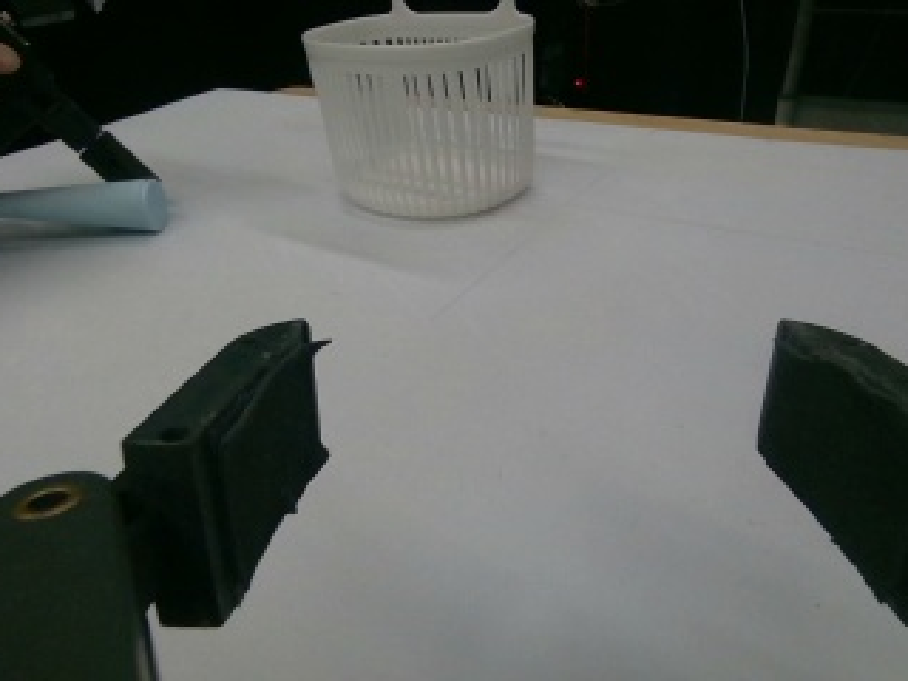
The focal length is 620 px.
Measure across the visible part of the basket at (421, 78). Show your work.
True size ≈ 11.7 cm
Edge pixels: (322, 109), (532, 109)
Size in the image = 532 - 322 = 210 px
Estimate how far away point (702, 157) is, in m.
0.40
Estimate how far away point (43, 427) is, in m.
0.23
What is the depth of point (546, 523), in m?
0.18
